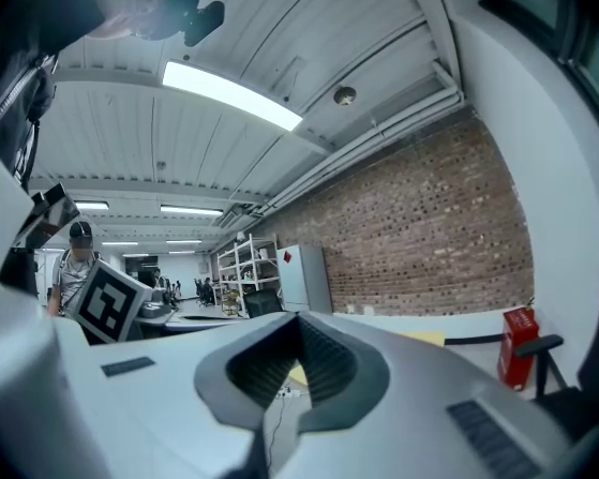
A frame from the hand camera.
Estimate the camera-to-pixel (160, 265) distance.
4.26 meters
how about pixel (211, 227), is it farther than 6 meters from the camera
Nope
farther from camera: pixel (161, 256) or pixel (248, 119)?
Pixel (161, 256)
